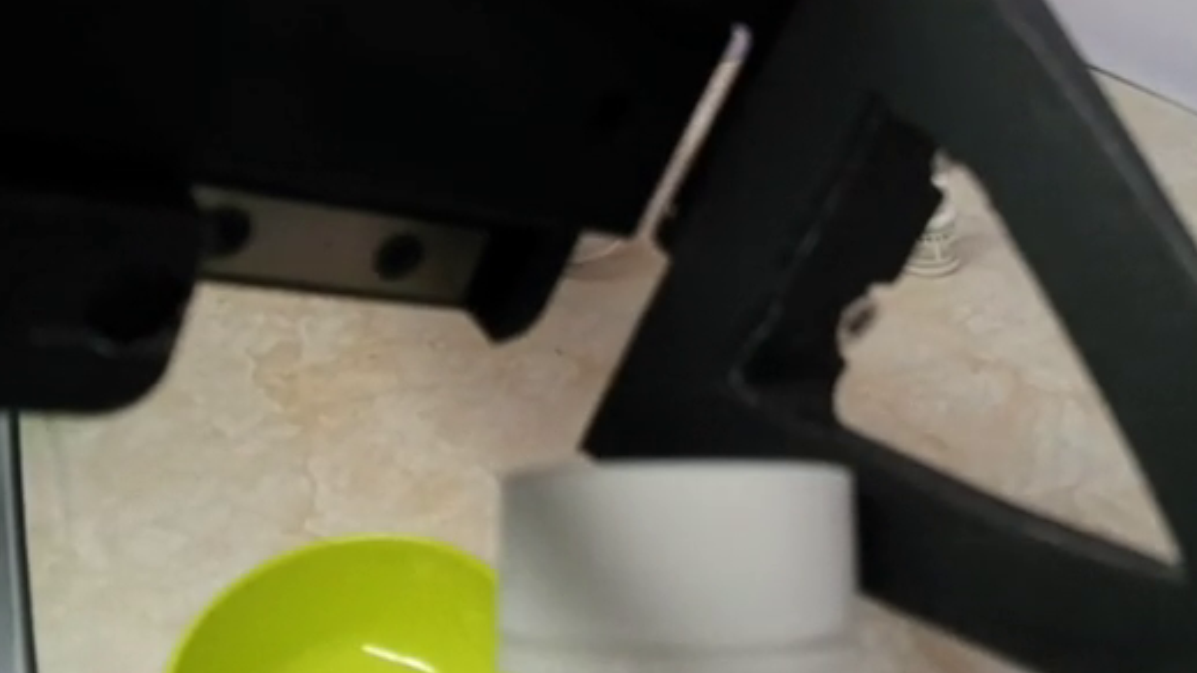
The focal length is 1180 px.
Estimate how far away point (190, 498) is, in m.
0.476
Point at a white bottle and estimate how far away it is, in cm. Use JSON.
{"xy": [666, 588], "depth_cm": 7.6}
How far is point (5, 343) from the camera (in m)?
0.080
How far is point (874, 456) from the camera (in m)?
0.104
